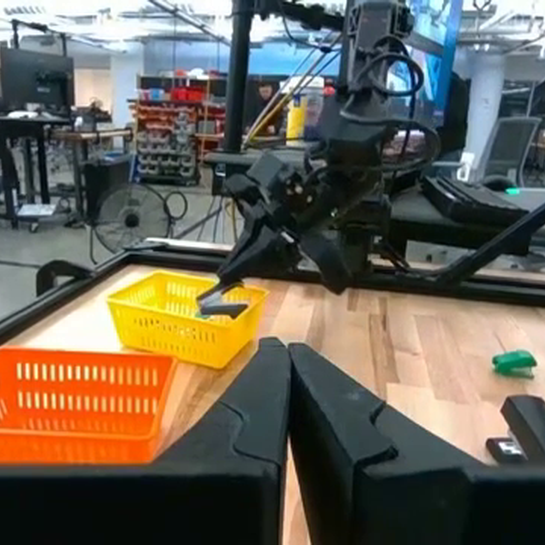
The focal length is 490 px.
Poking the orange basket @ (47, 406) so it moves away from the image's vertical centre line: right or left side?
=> Right
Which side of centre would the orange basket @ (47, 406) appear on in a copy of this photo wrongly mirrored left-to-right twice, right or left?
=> Left
